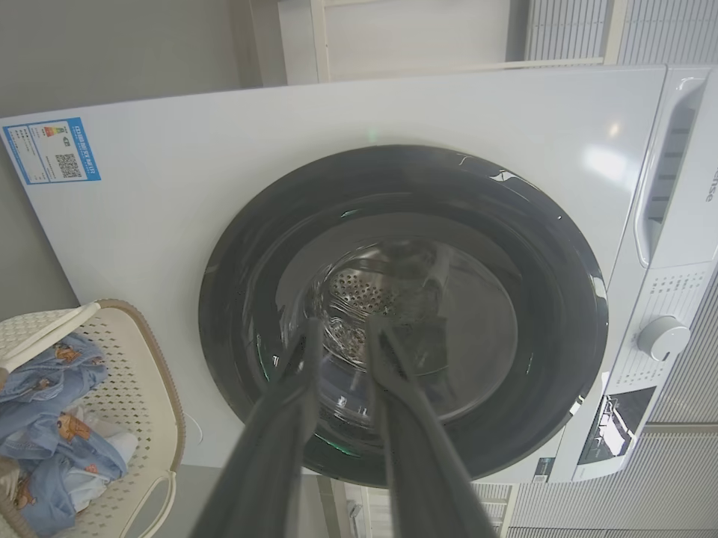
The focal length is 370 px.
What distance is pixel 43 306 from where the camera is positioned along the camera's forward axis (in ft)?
1.518

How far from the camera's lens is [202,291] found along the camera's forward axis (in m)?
0.426

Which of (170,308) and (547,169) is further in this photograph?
(170,308)

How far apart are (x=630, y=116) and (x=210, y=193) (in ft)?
1.421

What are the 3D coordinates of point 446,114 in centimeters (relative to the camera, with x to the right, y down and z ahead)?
(8.4, -14.8, 36.0)

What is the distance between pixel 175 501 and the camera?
2.284ft

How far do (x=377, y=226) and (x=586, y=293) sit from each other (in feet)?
0.759

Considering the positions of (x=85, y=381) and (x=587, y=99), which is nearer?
(x=587, y=99)

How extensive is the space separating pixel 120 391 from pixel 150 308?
0.455ft

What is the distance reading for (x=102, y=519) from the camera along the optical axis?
17.59 inches

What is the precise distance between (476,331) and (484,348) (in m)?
0.028

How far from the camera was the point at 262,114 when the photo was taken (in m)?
0.371

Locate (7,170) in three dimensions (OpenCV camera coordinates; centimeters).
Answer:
(-42.7, -12.1, 42.9)

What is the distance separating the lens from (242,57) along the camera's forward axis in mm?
1036

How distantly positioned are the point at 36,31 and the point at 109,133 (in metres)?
0.248

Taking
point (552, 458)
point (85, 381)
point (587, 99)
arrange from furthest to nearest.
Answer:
point (552, 458)
point (85, 381)
point (587, 99)

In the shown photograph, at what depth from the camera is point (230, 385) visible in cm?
46.9

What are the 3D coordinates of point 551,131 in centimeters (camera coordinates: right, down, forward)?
(18.6, -13.3, 36.0)

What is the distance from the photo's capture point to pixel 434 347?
20.25 inches

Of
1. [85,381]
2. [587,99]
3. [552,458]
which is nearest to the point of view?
[587,99]

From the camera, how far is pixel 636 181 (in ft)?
1.251

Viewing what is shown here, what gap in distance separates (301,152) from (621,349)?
18.34 inches

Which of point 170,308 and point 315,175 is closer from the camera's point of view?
point 315,175
